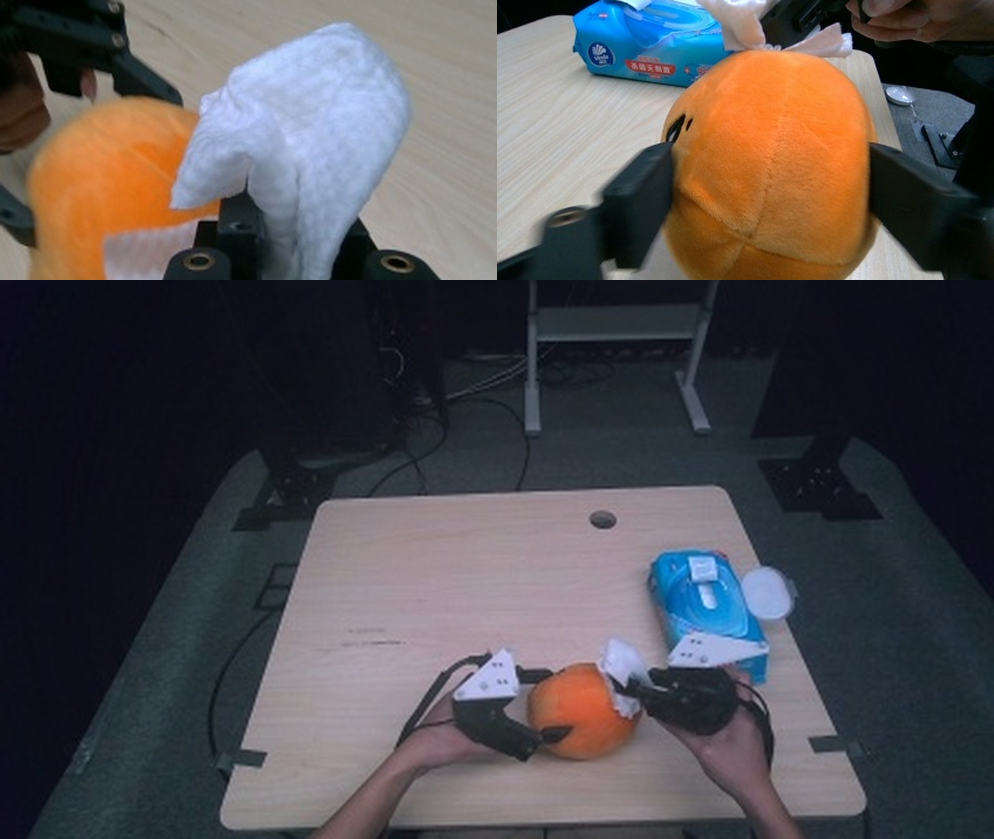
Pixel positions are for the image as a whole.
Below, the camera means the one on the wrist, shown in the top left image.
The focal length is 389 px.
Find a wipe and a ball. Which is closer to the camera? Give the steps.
Wipe: at (305, 152), depth ≈ 8.2 cm
Ball: at (91, 190), depth ≈ 10.5 cm
Compare the depths: 8.2 < 10.5
Closer: wipe
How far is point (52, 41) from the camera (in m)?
0.172
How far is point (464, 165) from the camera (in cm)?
25.0
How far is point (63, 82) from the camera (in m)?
0.200
